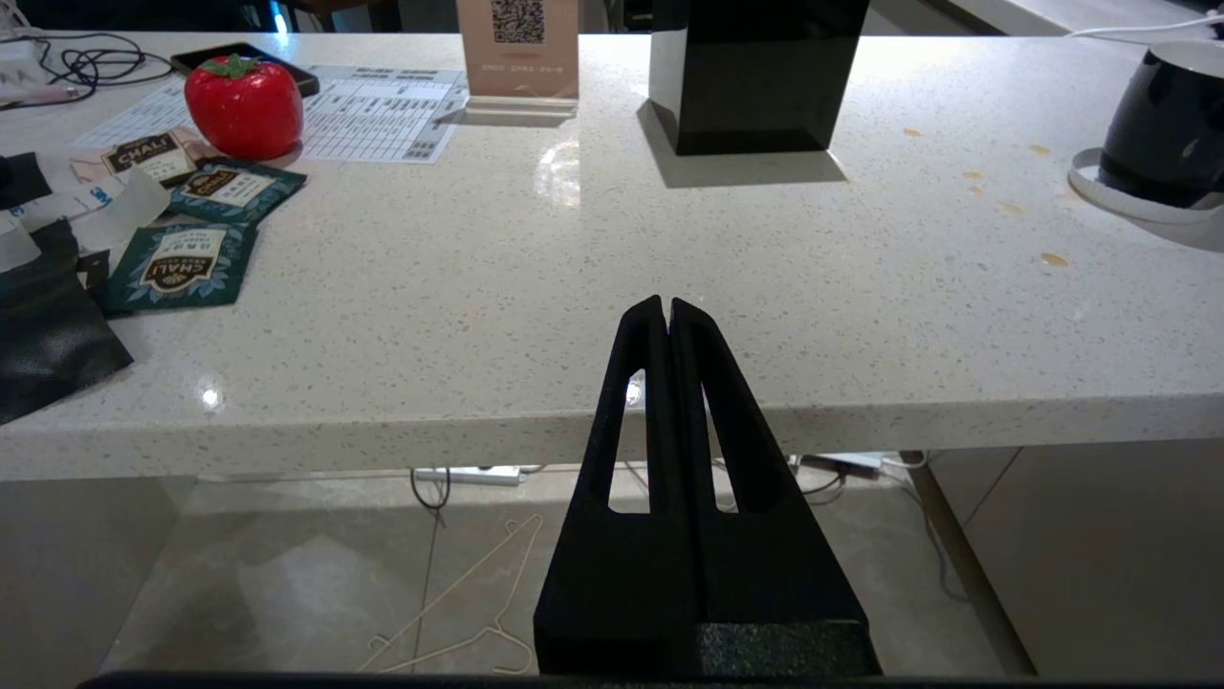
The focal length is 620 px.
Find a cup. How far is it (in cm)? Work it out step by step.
Location: (1162, 125)
Edge pixels: (1161, 43), (1161, 202)
Apparent span = 202 - 43 = 159 px
Actual span ≈ 11.0 cm
Distance = focal length * actual span / apparent span = 620 * 11.0 / 159 = 42.9 cm
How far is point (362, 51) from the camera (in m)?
0.702
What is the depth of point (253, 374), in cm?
32.7
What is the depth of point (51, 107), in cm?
57.8
